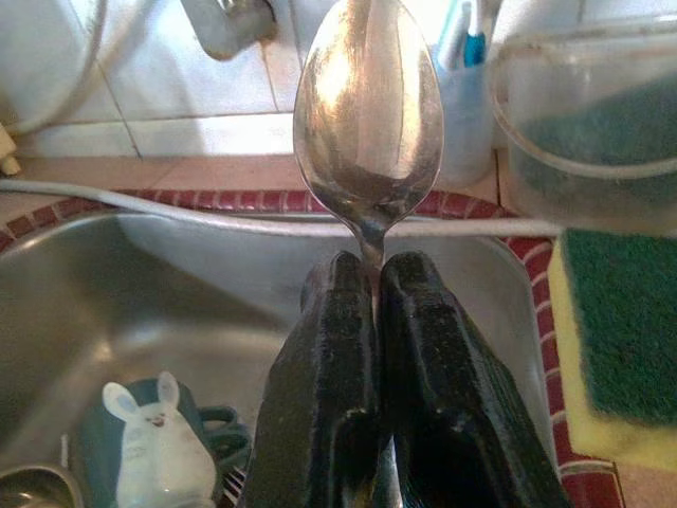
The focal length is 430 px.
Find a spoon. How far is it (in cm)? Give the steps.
Position in the image: (367, 115)
Endpoints: (295, 153), (441, 153)
Size in pixels = 441 - 295 = 146 px
True size ≈ 4.0 cm
Depth = focal length × true size / size in pixels = 430 × 4.0 / 146 = 11.8 cm
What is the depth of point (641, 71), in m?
0.185
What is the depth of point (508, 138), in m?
0.233
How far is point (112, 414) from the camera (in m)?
0.283
